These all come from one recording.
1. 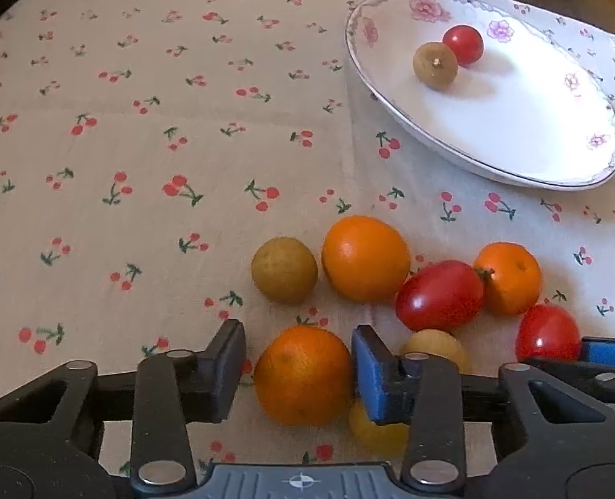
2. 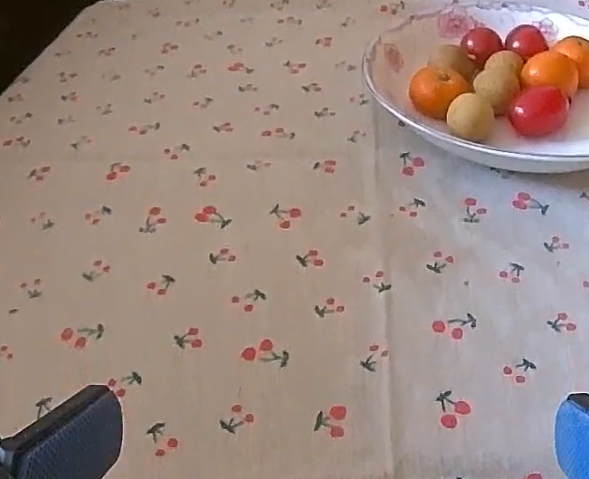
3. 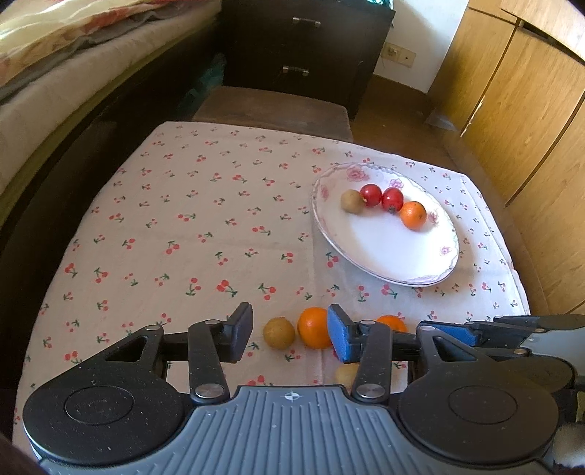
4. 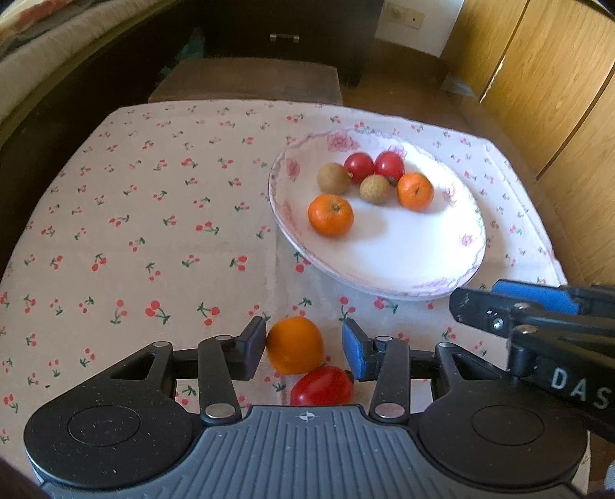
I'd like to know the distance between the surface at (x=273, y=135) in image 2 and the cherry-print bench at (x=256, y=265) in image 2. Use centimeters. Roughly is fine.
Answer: 10 centimeters.
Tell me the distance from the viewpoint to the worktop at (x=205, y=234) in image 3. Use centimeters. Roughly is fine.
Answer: 27 centimeters.
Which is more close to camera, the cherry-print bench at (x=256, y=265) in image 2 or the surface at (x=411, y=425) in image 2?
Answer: The surface at (x=411, y=425) in image 2.
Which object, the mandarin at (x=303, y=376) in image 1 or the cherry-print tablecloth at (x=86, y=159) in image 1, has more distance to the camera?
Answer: The cherry-print tablecloth.
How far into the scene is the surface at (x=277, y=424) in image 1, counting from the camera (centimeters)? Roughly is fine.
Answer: 16 centimeters.
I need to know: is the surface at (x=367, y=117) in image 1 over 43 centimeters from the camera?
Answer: No.
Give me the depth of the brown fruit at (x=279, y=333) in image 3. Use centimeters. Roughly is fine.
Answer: 21 centimeters.
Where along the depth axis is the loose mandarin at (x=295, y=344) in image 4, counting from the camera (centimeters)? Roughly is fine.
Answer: 14 centimeters.
